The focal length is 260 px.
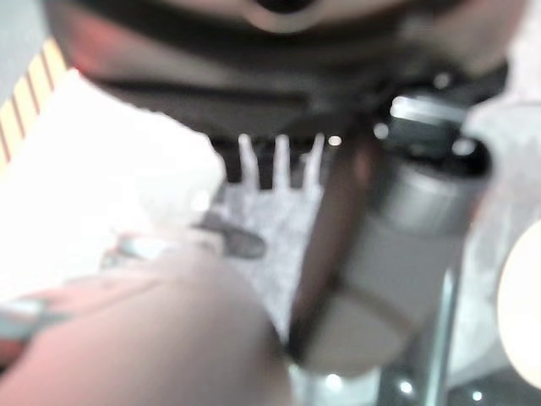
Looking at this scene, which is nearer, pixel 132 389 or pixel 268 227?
pixel 132 389

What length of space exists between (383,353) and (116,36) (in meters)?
0.117

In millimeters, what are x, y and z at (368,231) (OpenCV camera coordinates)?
(21, 4, 61)

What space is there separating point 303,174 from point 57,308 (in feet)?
0.448

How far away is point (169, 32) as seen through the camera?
0.039 meters

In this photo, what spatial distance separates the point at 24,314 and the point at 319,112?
3.83 inches

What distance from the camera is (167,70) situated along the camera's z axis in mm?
45

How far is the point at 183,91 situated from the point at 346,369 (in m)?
0.115

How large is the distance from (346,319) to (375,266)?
0.087 feet

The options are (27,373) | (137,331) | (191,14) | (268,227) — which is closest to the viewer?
(191,14)

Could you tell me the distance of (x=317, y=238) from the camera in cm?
8.7

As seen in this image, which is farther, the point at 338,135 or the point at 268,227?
the point at 268,227

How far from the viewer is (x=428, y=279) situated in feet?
0.224

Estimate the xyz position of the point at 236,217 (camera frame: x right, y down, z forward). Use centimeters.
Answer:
(-11.1, 1.0, 61.5)

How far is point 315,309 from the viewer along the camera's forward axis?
0.088m

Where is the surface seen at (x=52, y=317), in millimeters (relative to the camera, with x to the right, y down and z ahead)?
(-57, 26, 63)

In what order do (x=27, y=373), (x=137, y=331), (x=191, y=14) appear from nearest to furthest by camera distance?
(x=191, y=14) < (x=27, y=373) < (x=137, y=331)

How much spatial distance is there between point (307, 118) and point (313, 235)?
0.042 m

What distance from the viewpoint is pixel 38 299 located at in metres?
0.067

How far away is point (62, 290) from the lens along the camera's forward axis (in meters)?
0.073

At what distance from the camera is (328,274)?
76mm

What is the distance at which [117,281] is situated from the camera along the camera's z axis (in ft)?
0.301

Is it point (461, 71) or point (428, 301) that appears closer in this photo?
point (461, 71)
